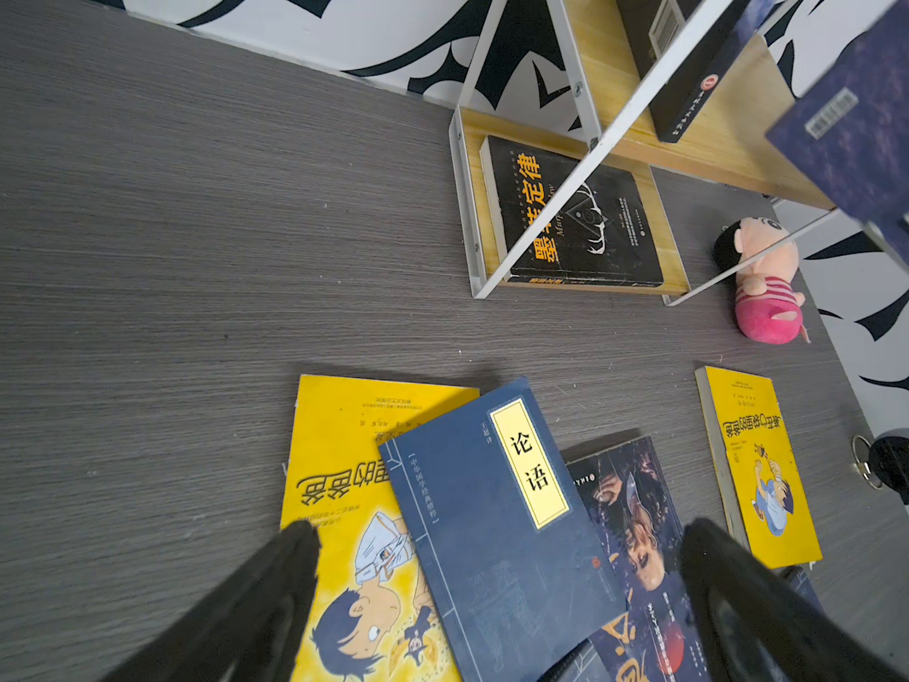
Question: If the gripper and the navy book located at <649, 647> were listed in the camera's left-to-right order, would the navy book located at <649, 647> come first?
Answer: no

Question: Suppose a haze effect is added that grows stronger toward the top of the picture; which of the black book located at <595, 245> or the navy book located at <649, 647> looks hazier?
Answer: the black book

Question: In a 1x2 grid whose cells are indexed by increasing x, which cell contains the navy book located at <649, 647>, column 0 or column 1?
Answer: column 1

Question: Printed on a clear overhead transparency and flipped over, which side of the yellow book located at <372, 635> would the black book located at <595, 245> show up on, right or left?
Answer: left

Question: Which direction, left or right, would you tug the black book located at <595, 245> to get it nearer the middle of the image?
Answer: left

